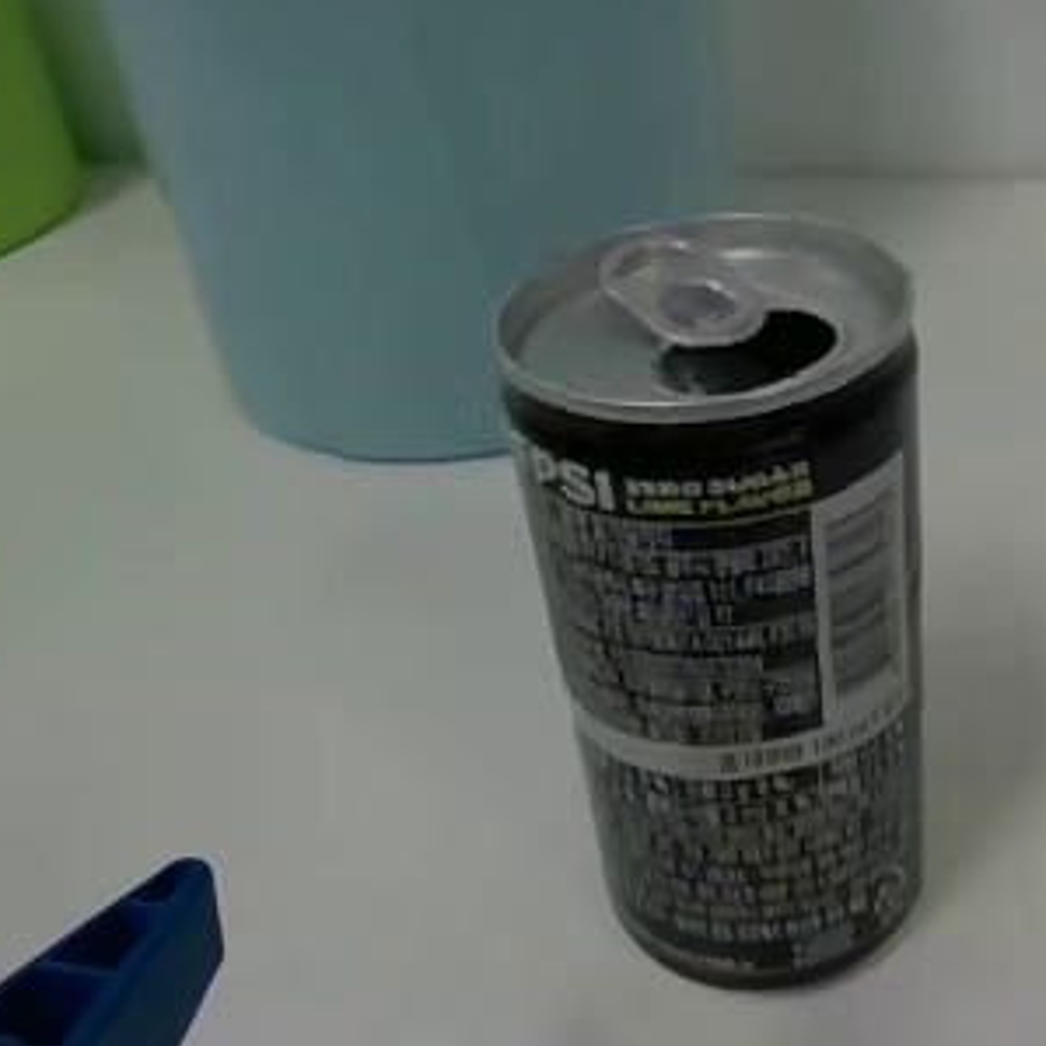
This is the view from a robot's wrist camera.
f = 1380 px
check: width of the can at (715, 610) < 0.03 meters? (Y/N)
N
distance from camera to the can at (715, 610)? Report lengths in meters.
It's roughly 0.161 meters from the lens.
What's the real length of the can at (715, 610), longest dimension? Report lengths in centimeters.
I'd guess 11.1 centimeters.
